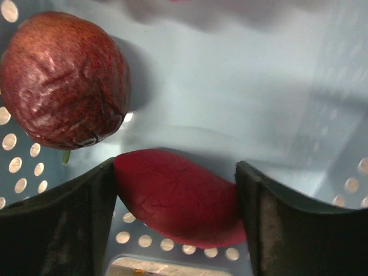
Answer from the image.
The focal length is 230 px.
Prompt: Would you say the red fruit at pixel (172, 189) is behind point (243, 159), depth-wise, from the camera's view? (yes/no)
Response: No.

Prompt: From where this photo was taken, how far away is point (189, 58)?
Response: 13 centimeters.

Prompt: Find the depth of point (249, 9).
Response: 11 centimeters.

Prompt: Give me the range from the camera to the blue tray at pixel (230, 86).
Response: 13 centimeters.

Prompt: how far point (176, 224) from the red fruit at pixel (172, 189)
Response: 2 centimeters.

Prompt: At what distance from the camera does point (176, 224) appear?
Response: 11 centimeters.

